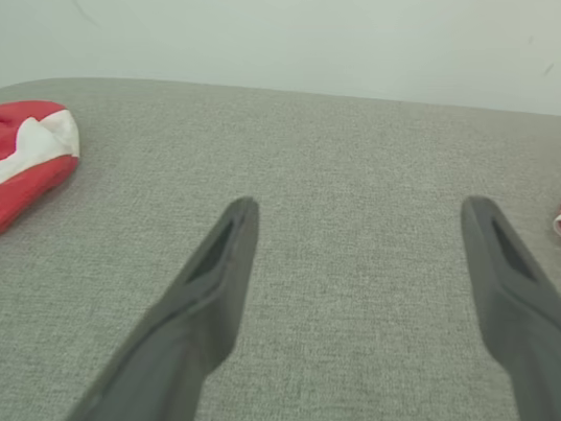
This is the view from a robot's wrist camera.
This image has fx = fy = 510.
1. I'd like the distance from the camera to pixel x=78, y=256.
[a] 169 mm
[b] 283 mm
b
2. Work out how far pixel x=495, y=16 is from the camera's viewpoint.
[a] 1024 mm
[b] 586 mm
b
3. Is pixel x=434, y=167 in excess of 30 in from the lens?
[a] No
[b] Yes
a
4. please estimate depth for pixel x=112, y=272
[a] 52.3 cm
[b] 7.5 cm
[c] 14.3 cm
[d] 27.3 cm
d
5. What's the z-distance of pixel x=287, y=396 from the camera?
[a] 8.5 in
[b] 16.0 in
a
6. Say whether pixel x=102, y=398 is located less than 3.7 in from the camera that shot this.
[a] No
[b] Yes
b
